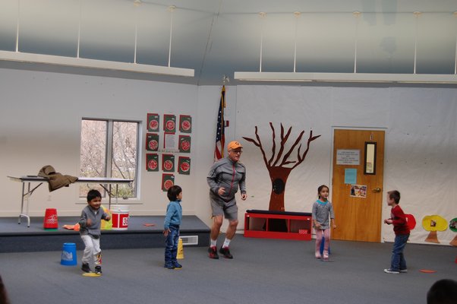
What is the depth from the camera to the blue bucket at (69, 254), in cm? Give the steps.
Opposite edges: (68, 242), (68, 266)
Actual span across the view ≈ 28.5 cm
Apparent span = 266 - 242 = 24 px
Focal length ≈ 610 px
Distance = focal length · actual span / apparent span = 610 · 28.5 / 24 = 724.4 cm
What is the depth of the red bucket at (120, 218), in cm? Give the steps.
Opposite edges: (119, 204), (119, 229)
Actual span across the view ≈ 36.4 cm
Apparent span = 229 - 204 = 25 px
Distance = focal length · actual span / apparent span = 610 · 36.4 / 25 = 888.2 cm
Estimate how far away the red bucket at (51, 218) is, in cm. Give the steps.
Opposite edges: (50, 207), (50, 229)
Actual span across the view ≈ 30.0 cm
Apparent span = 229 - 207 = 22 px
Distance = focal length · actual span / apparent span = 610 · 30.0 / 22 = 831.8 cm
